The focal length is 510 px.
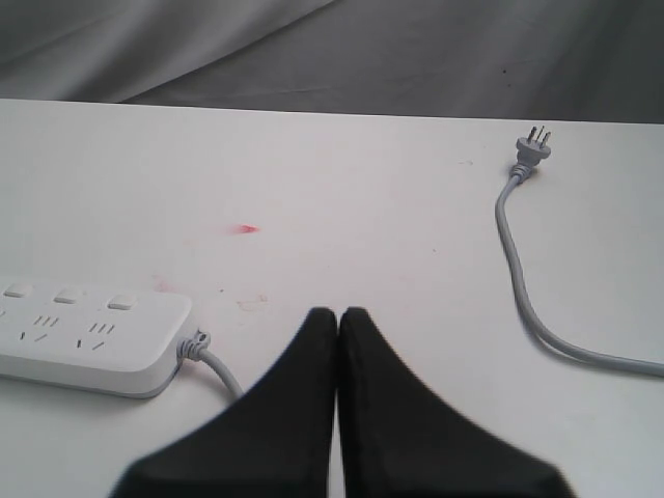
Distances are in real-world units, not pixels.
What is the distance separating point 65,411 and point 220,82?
1083mm

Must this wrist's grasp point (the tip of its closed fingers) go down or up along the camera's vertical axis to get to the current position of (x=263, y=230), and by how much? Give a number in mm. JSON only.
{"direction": "up", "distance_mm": 30}

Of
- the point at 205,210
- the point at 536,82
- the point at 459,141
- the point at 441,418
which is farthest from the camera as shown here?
the point at 536,82

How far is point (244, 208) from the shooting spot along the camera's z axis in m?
0.50

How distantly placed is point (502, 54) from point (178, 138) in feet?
2.62

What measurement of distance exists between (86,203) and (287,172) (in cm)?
20.7

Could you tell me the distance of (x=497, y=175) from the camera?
0.53 metres

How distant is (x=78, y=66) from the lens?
51.44 inches

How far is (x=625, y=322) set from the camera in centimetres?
35.5

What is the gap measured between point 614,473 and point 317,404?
0.27m

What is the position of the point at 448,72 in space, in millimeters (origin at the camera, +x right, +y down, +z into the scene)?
(272, -357, 1185)

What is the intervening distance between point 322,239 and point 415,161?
0.568 ft

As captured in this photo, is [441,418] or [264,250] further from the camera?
[264,250]

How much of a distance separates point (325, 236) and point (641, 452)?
0.27 m

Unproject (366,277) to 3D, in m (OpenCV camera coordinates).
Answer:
(0.028, 0.040, 0.405)

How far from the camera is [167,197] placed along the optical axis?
526 millimetres

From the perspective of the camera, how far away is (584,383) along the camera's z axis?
12.44 inches

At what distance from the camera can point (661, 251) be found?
0.42 meters

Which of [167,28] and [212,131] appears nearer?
[212,131]

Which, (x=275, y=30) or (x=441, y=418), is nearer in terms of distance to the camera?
(x=441, y=418)

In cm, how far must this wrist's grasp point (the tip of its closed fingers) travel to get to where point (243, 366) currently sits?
23.2

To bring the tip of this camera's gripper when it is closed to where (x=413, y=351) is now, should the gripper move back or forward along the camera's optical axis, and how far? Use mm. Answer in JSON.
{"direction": "forward", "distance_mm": 221}

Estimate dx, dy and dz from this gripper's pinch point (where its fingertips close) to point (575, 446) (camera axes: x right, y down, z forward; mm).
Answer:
(132, 87, 163)

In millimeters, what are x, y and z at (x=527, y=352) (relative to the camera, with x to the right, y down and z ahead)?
(129, 82, 337)

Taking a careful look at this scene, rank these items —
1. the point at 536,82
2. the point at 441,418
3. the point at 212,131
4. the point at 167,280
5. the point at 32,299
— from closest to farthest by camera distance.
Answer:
the point at 441,418 → the point at 32,299 → the point at 167,280 → the point at 212,131 → the point at 536,82

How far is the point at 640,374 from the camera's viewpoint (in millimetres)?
320

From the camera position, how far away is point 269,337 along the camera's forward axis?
0.36m
